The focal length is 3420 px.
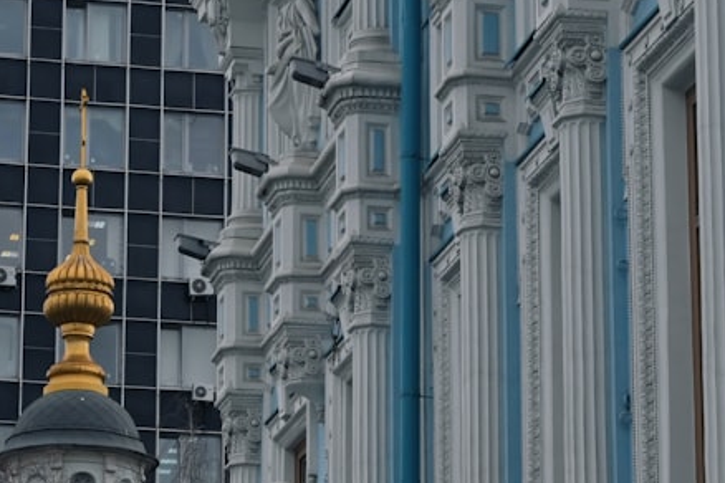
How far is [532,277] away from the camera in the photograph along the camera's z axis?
2178cm

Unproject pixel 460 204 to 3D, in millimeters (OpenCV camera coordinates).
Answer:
(661, -250, 22923)

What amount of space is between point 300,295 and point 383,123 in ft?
9.90

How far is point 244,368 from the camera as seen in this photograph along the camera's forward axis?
30637 millimetres

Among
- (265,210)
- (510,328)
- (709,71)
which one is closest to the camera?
(709,71)

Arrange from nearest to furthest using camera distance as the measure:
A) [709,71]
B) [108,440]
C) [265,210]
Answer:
[709,71], [265,210], [108,440]

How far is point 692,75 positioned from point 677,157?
489 millimetres

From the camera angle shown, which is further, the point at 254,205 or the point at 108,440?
the point at 108,440

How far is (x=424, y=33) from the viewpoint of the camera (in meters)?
25.1

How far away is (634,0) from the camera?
65.5 feet

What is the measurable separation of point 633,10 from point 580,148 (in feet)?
3.05

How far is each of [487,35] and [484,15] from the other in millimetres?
135

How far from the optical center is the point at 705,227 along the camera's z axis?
17673mm

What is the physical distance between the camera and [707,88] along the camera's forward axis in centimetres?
1783

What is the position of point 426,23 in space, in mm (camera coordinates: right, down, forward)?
(467, -1594, 25020)

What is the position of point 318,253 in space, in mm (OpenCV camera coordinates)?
(-364, 103, 28343)

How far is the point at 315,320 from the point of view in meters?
28.2

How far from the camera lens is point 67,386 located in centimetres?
7299

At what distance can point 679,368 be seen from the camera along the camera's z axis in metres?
18.7

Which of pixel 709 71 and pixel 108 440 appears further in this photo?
pixel 108 440

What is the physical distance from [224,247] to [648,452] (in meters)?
12.0

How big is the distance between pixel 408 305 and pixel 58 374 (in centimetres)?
4922

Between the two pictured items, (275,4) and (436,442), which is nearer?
(436,442)
